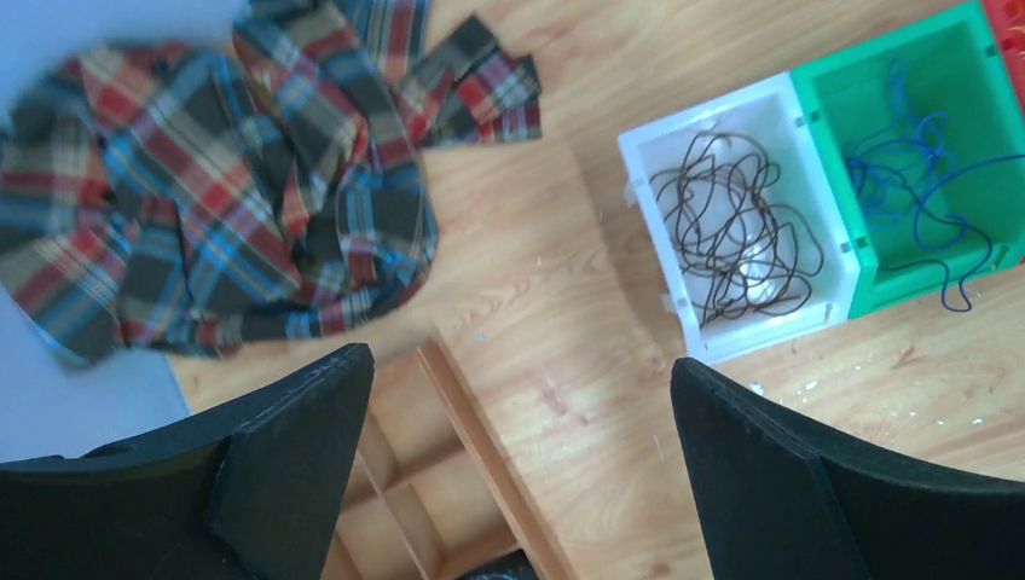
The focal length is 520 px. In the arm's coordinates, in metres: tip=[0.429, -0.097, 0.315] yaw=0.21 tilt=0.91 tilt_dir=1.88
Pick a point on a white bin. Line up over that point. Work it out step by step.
White bin: at (756, 111)
Going straight down, the gripper lands at: (570, 329)
Gap right in the image: about 0.132 m
Gap up in the image: about 0.157 m
Image right, in the arm's axes = (cos(yaw), sin(yaw)) = (cos(0.21), sin(0.21)) = (0.978, 0.208)
Image up, in the arm's axes = (-sin(yaw), cos(yaw)) = (-0.208, 0.978)
Move = gap right * image right + gap up * image up = 0.132 * (0.978, 0.208) + 0.157 * (-0.208, 0.978) = (0.096, 0.181) m
Target = tip + move = (0.429, -0.097) + (0.096, 0.181) = (0.525, 0.084) m
Distance to move = sqrt(0.096^2 + 0.181^2) = 0.205 m
Lined up already (within 0.02 m)? 0.205 >= 0.02, so no
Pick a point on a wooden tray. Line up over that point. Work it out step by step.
Wooden tray: at (435, 516)
Going straight down, the gripper lands at: (570, 329)
Gap right in the image: about -0.116 m
Gap up in the image: about -0.169 m
Image right, in the arm's axes = (cos(yaw), sin(yaw)) = (cos(0.21), sin(0.21)) = (0.978, 0.208)
Image up, in the arm's axes = (-sin(yaw), cos(yaw)) = (-0.208, 0.978)
Move = gap right * image right + gap up * image up = -0.116 * (0.978, 0.208) + (-0.169) * (-0.208, 0.978) = (-0.078, -0.189) m
Target = tip + move = (0.429, -0.097) + (-0.078, -0.189) = (0.351, -0.286) m
Distance to move = sqrt((-0.078)^2 + (-0.189)^2) = 0.204 m
Lined up already (within 0.02 m)? 0.204 >= 0.02, so no
